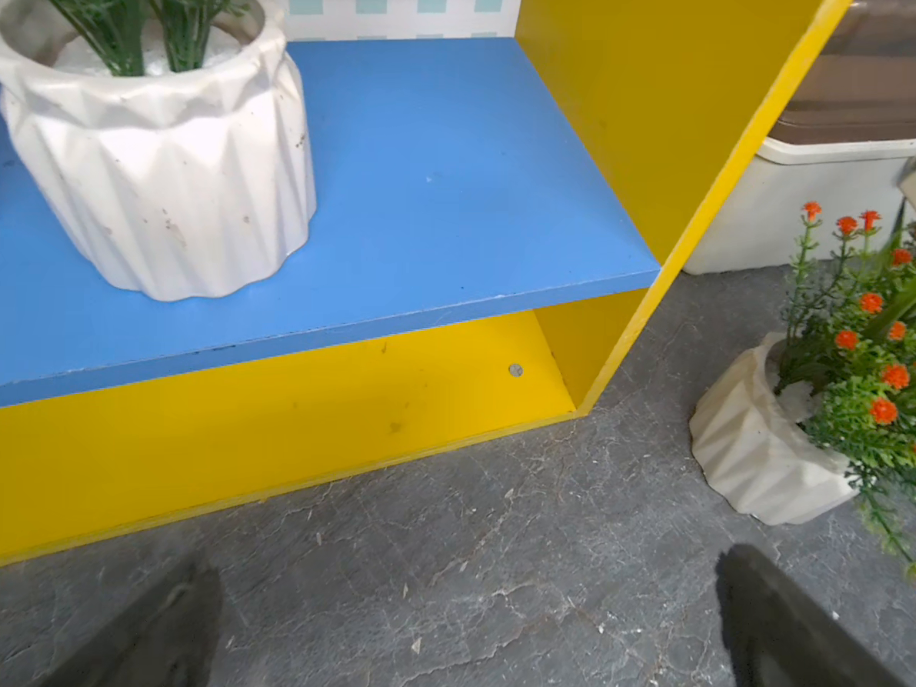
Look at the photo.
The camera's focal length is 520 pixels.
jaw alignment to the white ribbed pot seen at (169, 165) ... 8.8 centimetres left; 5.0 centimetres up
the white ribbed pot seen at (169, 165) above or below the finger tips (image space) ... above
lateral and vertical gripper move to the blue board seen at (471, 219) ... 0.3 centimetres right; 0.7 centimetres up
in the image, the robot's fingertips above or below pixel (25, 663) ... above
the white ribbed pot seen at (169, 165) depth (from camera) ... 15.2 centimetres
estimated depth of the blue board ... 23.9 centimetres
